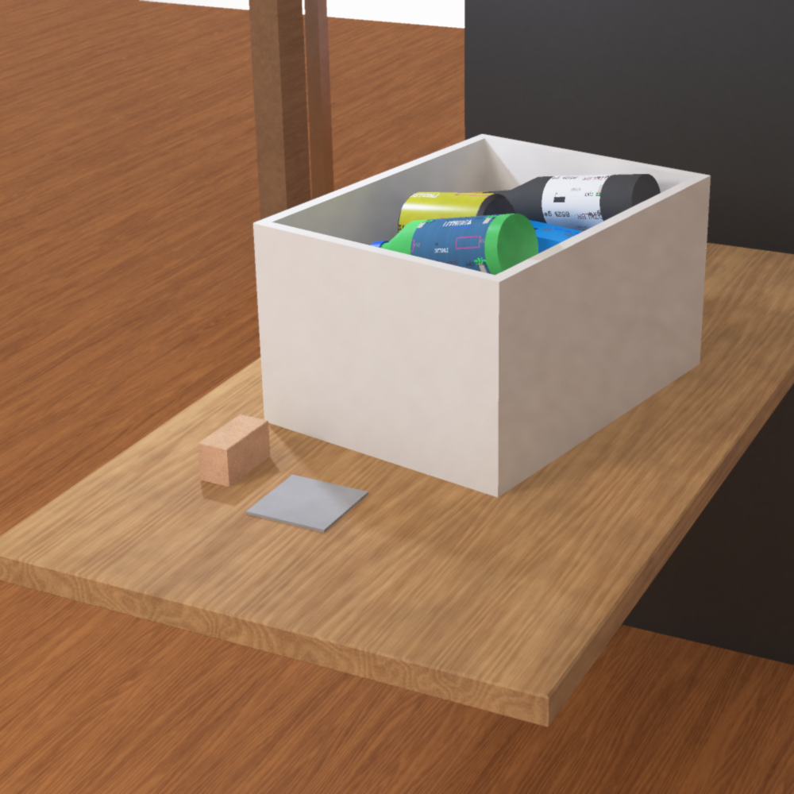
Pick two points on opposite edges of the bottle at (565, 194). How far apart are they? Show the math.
True span ~ 5.6 cm
Endpoints: (565, 175), (566, 227)
Apparent span = sqrt((566 - 565)**2 + (227 - 175)**2) = 52 px
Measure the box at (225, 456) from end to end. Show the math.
True span ~ 8.4 cm
Endpoints: (200, 474), (267, 428)
Apparent span = sqrt((267 - 200)**2 + (474 - 428)**2) = 81 px
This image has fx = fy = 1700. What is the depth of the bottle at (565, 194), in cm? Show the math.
Depth = focal length * true span / apparent span = 1700 * 5.6 / 52 = 183.1 cm
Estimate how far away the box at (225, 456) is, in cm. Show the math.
Depth = focal length * true span / apparent span = 1700 * 8.4 / 81 = 176.3 cm
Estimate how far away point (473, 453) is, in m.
1.637
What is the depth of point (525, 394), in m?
1.631
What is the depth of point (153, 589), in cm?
149.1
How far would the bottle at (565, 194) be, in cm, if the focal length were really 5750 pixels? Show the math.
Depth = focal length * true span / apparent span = 5750 * 5.6 / 52 = 619.2 cm
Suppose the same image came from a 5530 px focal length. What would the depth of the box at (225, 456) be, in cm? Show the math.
Depth = focal length * true span / apparent span = 5530 * 8.4 / 81 = 573.5 cm
